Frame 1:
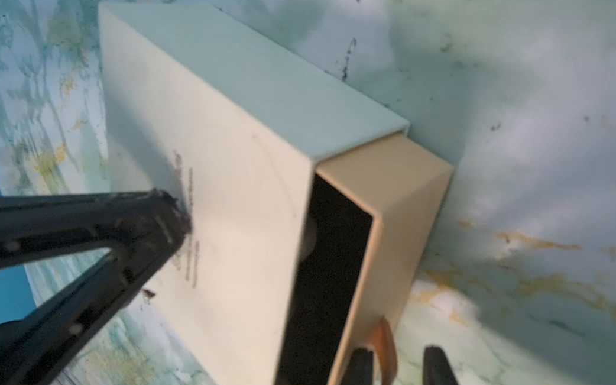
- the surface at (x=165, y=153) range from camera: 0.127 meters
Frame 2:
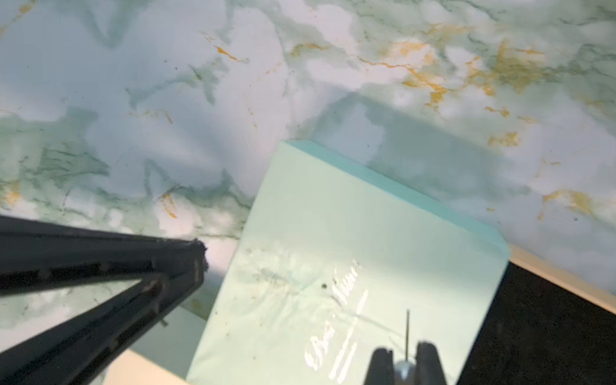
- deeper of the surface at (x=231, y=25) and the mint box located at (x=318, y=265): The surface at (x=231, y=25)
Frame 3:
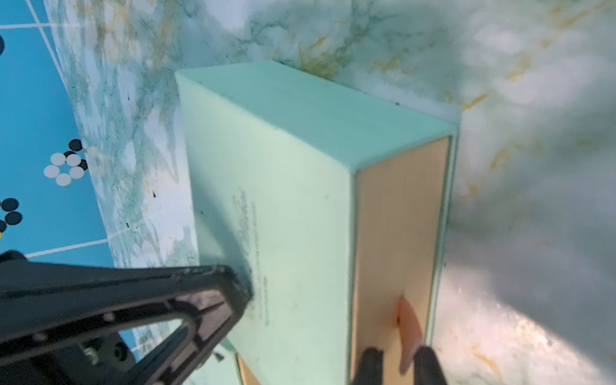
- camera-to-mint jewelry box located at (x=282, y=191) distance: 0.101 meters
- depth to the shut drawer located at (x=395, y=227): 0.091 meters
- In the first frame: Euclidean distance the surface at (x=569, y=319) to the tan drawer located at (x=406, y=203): 0.046 meters
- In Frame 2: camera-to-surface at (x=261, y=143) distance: 0.191 meters
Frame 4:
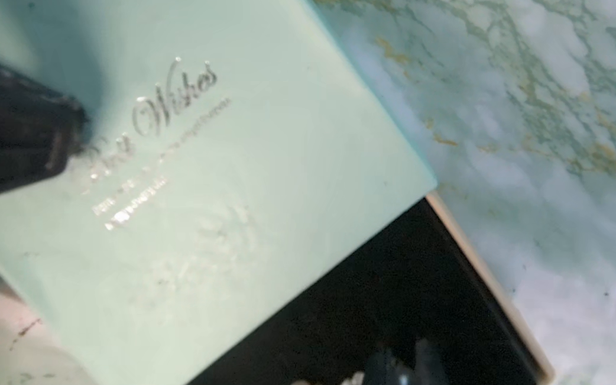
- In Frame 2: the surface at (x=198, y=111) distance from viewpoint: 0.199 meters
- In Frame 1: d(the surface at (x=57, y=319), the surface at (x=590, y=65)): 0.142 meters
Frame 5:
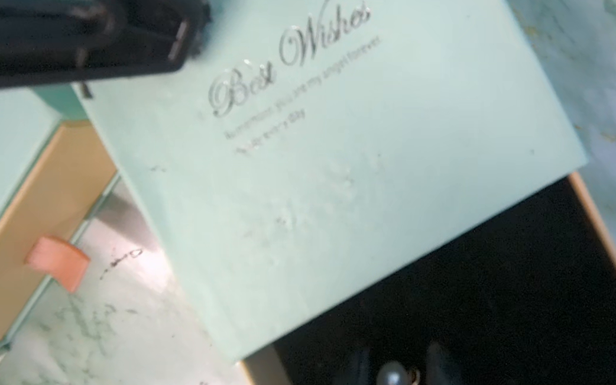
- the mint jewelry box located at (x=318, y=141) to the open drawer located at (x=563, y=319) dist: 0.067 meters
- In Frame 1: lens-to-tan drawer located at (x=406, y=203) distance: 0.083 meters
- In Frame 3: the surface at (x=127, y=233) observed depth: 0.482 meters
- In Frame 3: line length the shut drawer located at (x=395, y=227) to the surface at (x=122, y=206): 0.430 meters
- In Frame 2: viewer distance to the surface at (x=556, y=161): 0.152 meters
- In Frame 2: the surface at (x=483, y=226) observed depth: 0.159 meters
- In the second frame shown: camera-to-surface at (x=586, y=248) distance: 0.152 meters
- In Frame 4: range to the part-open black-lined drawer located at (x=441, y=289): 0.096 meters
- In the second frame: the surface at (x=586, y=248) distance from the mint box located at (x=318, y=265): 0.112 meters
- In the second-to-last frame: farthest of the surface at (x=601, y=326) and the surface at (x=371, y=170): The surface at (x=601, y=326)
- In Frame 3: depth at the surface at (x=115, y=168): 0.457 meters
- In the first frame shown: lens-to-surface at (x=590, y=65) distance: 0.067 meters
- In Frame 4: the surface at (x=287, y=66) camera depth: 0.088 meters
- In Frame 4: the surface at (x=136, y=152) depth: 0.097 meters
